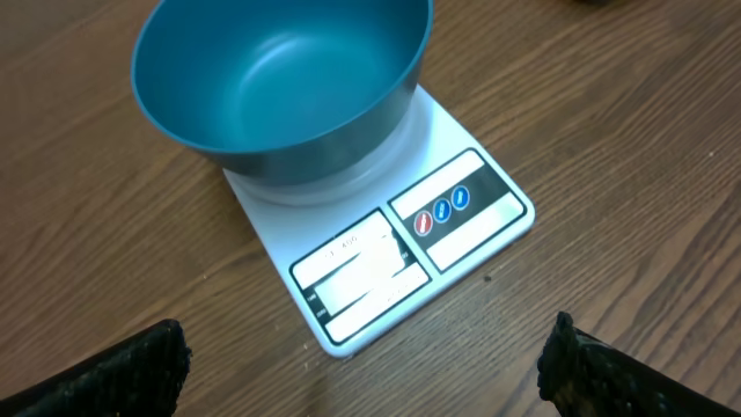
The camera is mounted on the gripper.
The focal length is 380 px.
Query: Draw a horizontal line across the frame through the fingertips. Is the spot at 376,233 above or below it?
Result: Above.
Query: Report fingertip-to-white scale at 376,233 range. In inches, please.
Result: 5.4 inches.
